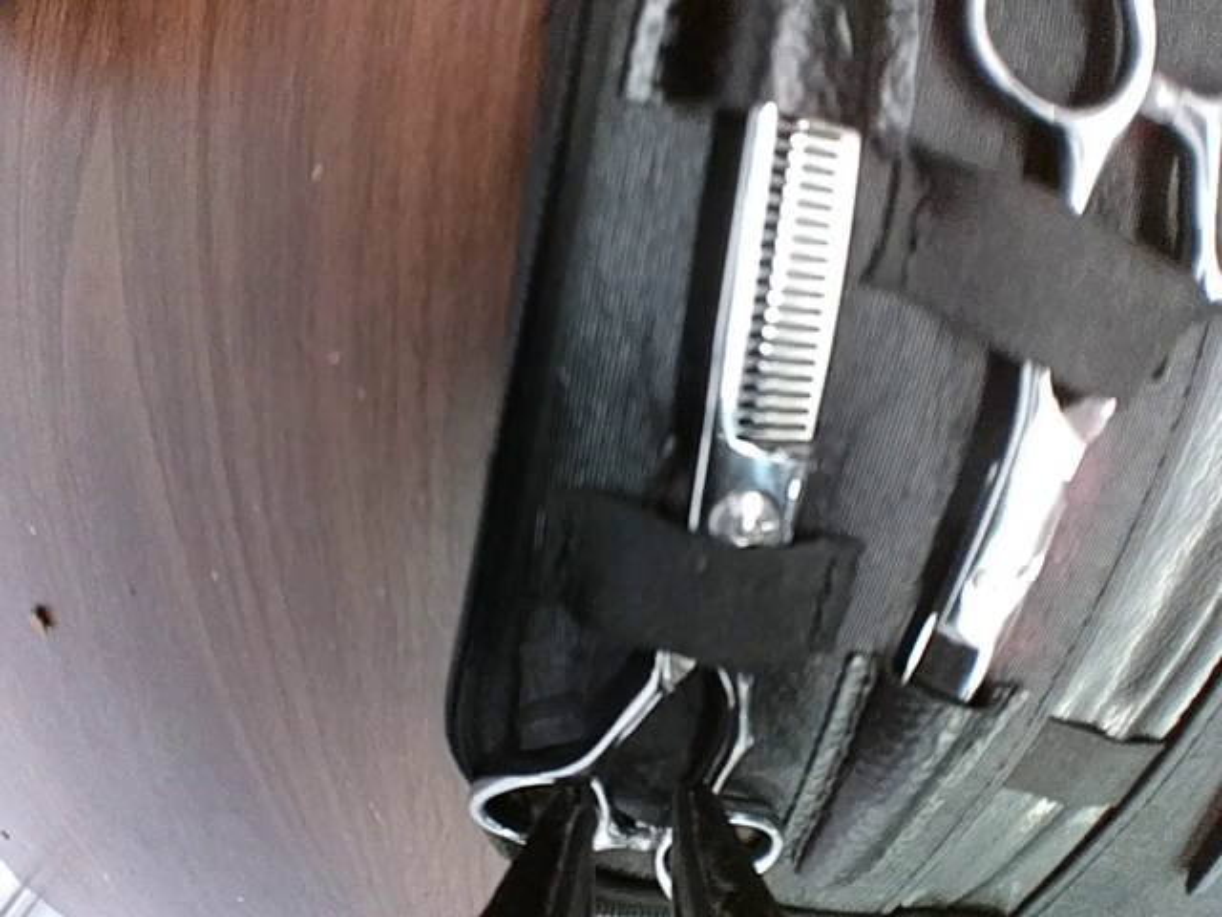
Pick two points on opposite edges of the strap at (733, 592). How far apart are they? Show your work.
True size ~ 4.0 cm
Opposite edges: (548, 559), (843, 613)
Size in the image = sqrt((843 - 548)**2 + (613 - 559)**2) = 300 px
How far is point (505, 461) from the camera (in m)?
0.082
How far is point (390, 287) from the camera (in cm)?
8.0
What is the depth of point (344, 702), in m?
0.115
